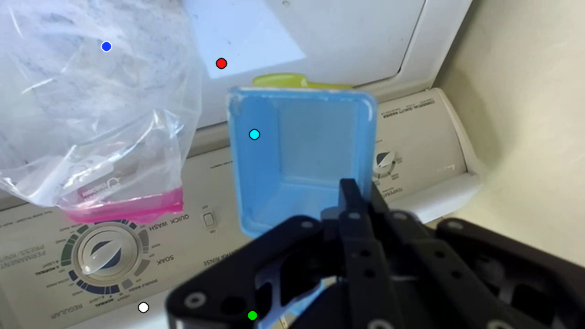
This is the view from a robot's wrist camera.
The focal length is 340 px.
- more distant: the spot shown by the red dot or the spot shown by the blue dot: The spot shown by the red dot.
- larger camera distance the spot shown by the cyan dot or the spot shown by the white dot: The spot shown by the white dot.
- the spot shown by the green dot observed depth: 9 centimeters.
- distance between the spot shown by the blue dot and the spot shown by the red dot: 12 centimeters.
